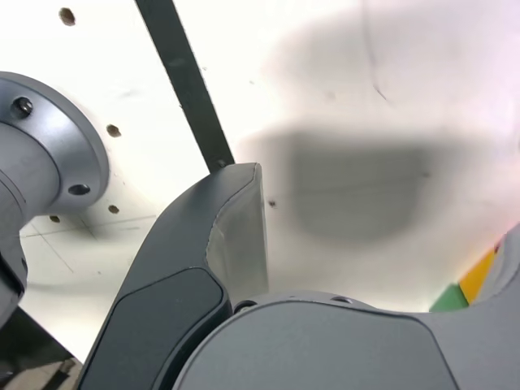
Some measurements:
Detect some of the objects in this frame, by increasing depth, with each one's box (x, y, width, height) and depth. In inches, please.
- black strip: [136, 0, 98, 172]; 6.5 in
- yellow block: [459, 249, 36, 55]; 9.5 in
- green block: [430, 284, 39, 28]; 10.0 in

